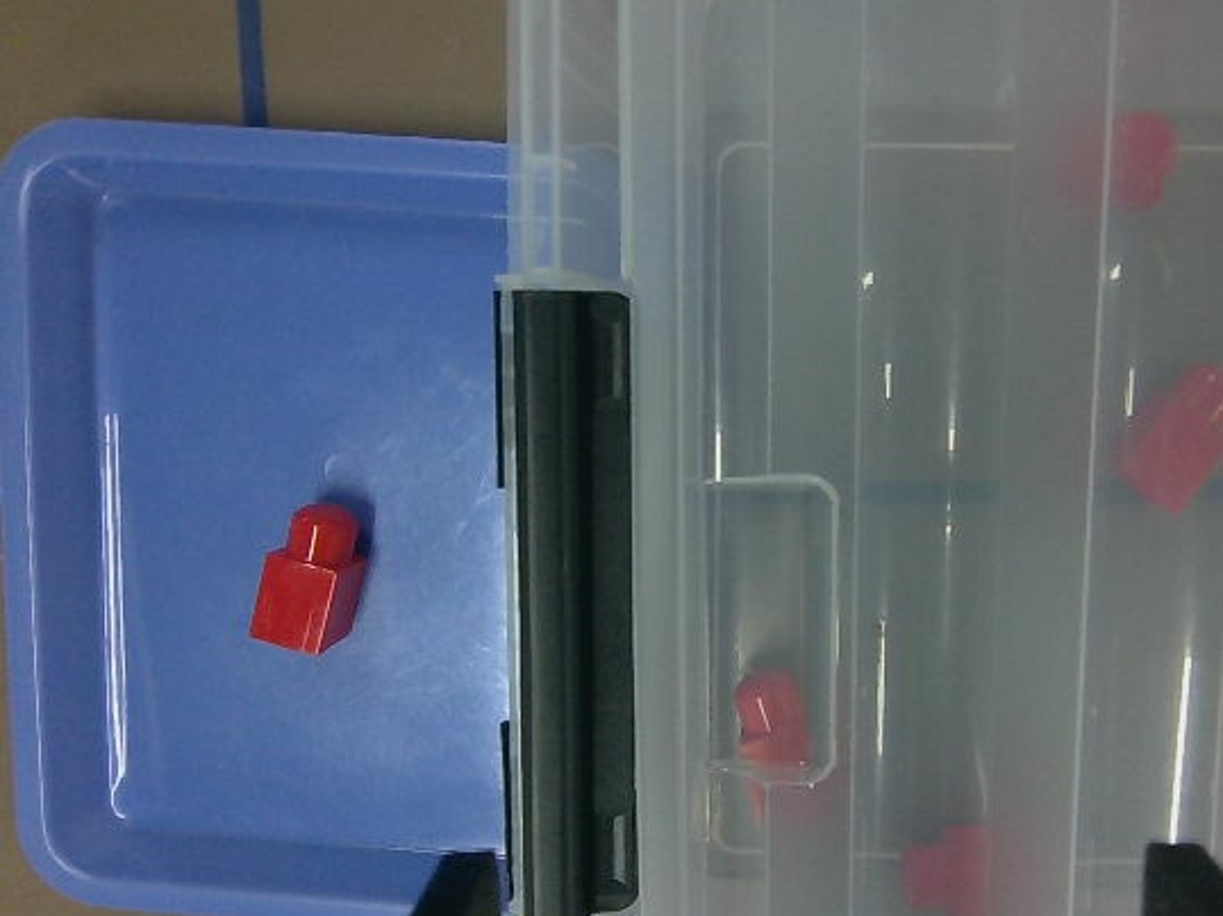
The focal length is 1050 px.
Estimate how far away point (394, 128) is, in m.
0.423
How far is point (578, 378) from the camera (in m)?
0.269
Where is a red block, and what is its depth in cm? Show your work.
Position in the image: (310, 587)
Opposite edges: (295, 647), (331, 504)
Span in pixels = √((331 - 295)² + (647 - 504)²) = 147 px
Physical span ≈ 6.0 cm
Distance from the camera = focal length · physical span / span in pixels = 1050 · 6.0 / 147 = 42.9 cm
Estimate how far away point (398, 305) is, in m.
0.434
